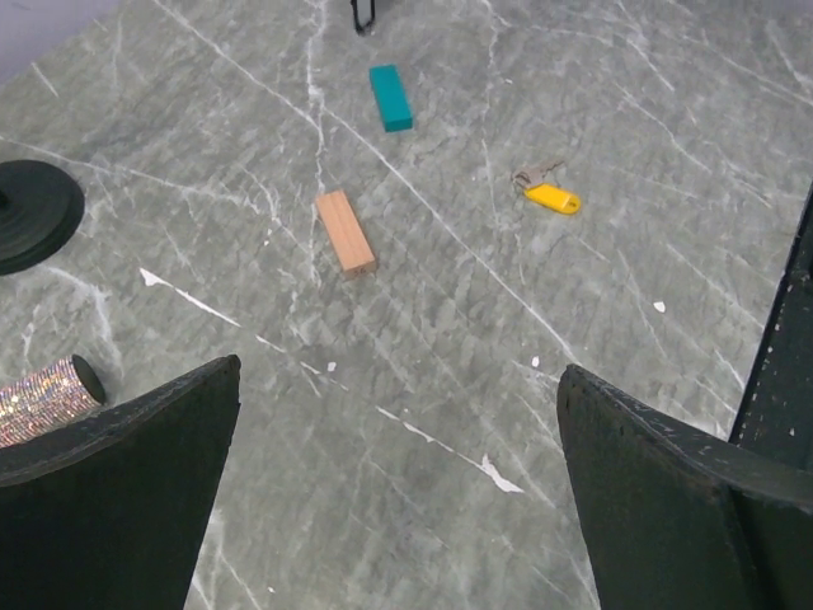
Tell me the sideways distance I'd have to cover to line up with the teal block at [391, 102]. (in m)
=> Left by 0.022 metres
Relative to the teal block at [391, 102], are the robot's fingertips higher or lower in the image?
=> Lower
